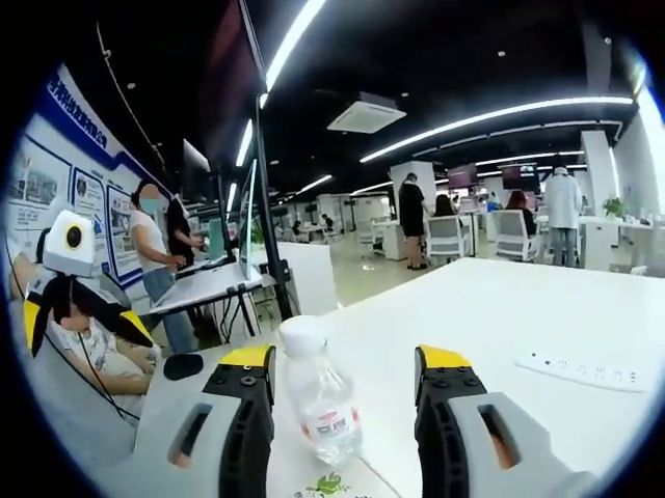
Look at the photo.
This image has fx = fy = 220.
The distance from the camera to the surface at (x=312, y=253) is 199 centimeters.
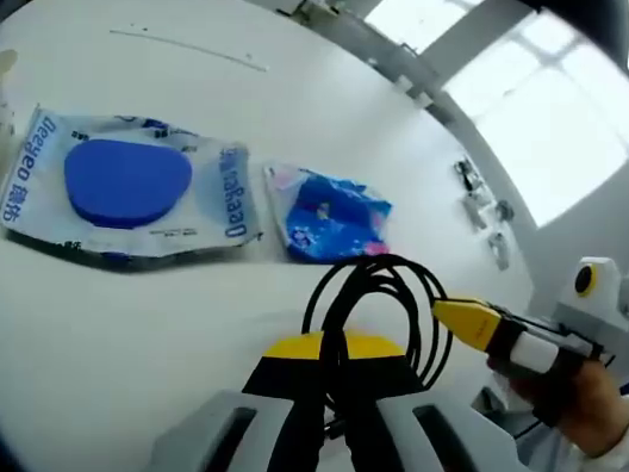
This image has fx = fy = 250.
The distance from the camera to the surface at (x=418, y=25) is 228 centimeters.
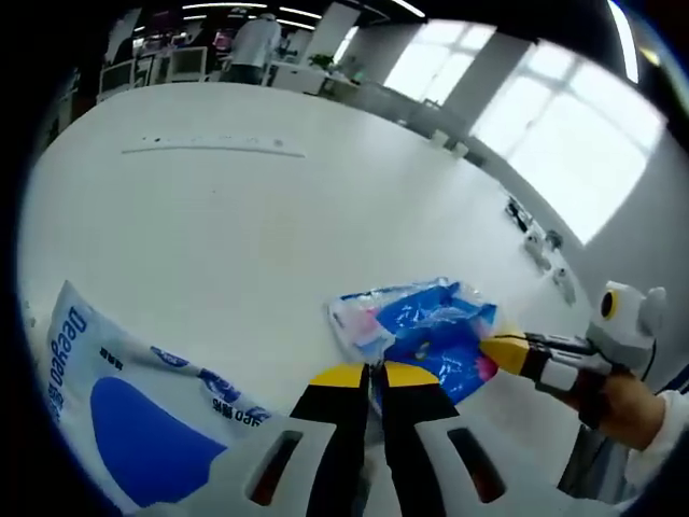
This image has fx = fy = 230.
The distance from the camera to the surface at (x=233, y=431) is 8 centimeters.
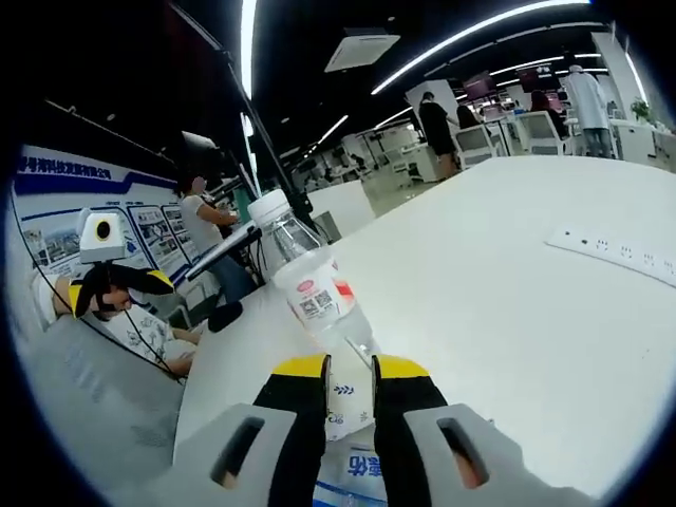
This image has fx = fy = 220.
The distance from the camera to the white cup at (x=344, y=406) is 12 centimeters.
